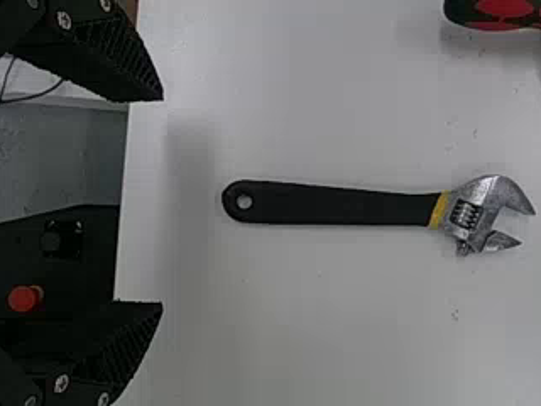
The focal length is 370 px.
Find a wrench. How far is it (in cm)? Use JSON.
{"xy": [459, 210], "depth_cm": 22.7}
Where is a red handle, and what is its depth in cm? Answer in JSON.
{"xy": [475, 19], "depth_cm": 21.4}
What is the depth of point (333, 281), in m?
0.230
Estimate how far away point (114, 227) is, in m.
0.598
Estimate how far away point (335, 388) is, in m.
0.229
